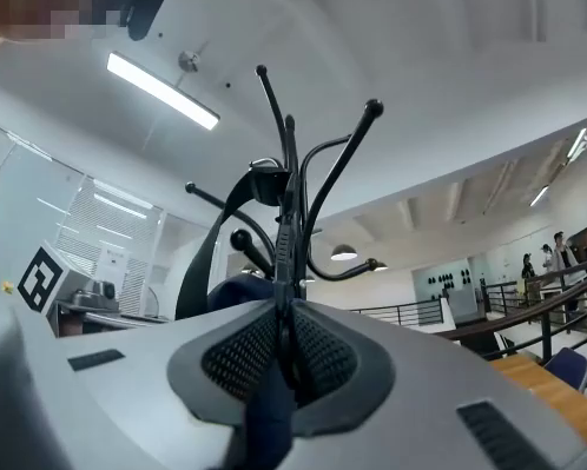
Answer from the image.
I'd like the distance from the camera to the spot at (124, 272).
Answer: About 1.51 m
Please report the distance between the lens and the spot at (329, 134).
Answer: About 2.12 m
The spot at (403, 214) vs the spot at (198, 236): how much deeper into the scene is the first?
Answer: About 1.64 m
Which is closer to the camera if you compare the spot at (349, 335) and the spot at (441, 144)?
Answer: The spot at (349, 335)
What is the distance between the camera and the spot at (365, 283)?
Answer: About 5.57 m
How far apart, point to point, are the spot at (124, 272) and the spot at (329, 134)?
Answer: About 3.00 m
